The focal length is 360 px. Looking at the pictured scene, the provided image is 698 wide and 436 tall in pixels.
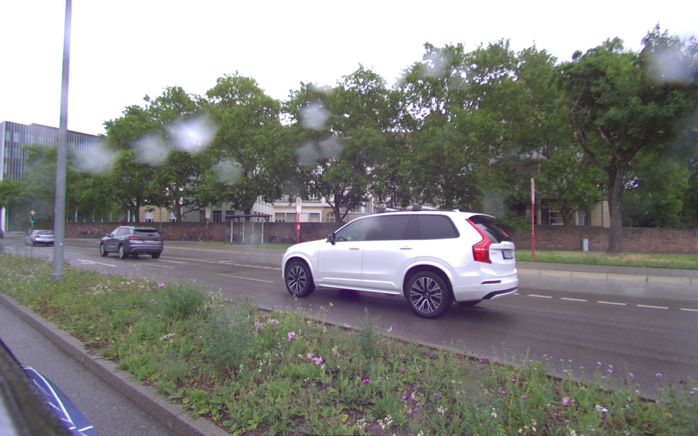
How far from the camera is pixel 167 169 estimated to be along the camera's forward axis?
118 ft

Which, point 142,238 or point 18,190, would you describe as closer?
point 142,238

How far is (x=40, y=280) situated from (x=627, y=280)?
1636 centimetres

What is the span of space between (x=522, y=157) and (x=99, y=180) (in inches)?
2020

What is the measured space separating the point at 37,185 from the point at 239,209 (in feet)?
120

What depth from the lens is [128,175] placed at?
39.0 m

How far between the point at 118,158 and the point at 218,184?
11253 millimetres

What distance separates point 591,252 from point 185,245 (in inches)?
1441

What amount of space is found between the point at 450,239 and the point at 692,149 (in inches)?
665

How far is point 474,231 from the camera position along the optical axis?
5.42 meters

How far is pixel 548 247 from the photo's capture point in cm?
481

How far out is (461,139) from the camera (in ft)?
93.8

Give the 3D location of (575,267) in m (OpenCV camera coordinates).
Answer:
(2.96, 0.62, 4.62)

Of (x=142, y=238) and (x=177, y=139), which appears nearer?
(x=142, y=238)

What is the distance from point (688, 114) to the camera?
15324 mm

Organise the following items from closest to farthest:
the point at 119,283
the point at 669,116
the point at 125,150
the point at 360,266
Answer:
the point at 360,266
the point at 119,283
the point at 669,116
the point at 125,150

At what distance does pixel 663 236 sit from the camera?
33.5 metres

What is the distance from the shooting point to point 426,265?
5762mm

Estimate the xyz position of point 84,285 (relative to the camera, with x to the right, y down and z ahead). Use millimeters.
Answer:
(-5731, 1474, 8017)

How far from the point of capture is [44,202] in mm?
56434

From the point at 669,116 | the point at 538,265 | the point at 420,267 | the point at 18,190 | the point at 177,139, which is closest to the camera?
the point at 538,265

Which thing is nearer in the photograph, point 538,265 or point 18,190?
point 538,265

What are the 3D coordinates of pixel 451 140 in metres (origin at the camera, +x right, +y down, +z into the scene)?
(8.82, -6.07, 29.65)
